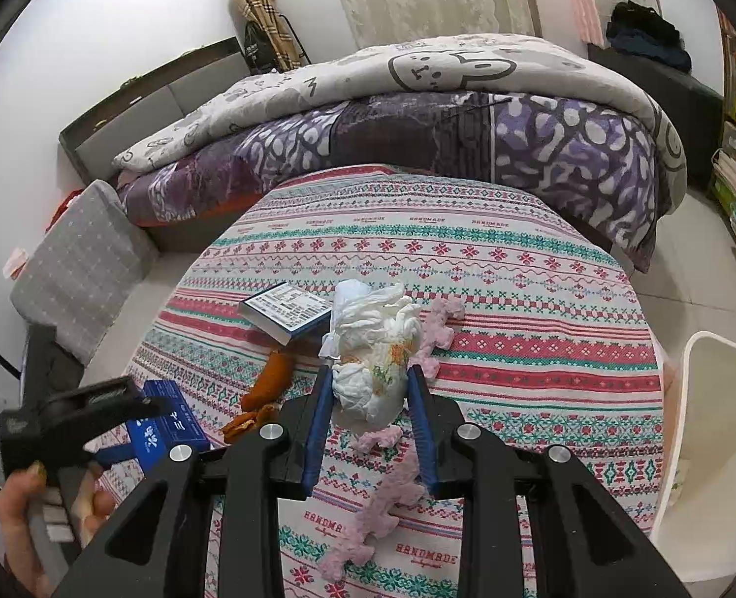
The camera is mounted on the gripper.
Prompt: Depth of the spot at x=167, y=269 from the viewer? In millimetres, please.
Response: It's about 1079 mm away.

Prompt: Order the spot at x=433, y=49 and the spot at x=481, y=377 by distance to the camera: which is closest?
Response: The spot at x=481, y=377, it seems.

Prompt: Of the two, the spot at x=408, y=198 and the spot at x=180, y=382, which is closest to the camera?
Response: the spot at x=180, y=382

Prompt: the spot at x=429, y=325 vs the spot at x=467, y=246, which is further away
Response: The spot at x=467, y=246 is farther.

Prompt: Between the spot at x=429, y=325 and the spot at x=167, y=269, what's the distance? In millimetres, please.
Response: That's roughly 1230 mm.

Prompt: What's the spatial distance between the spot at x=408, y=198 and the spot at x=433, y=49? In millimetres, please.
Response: 341 mm or so.

